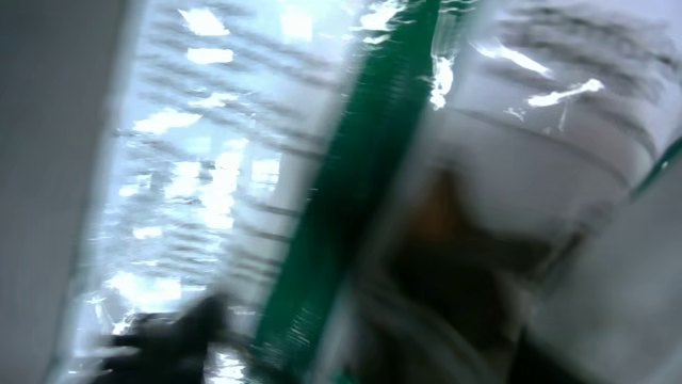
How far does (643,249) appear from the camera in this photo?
0.091 meters

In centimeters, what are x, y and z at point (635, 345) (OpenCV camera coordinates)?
(7.9, 4.1, 9.3)

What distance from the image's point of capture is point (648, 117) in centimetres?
8.8

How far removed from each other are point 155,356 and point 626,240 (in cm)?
11.6

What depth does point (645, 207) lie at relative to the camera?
90mm

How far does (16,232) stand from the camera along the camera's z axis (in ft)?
0.396

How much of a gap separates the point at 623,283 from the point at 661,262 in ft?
0.035

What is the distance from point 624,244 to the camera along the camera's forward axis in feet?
0.301

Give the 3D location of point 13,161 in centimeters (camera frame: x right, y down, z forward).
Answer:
(-11.1, -1.0, 11.5)

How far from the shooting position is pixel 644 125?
88 millimetres

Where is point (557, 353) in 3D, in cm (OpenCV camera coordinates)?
(6.1, 4.5, 9.6)

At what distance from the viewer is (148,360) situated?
0.207 feet

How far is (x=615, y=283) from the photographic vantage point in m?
0.092

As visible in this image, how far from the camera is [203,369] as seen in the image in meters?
0.079
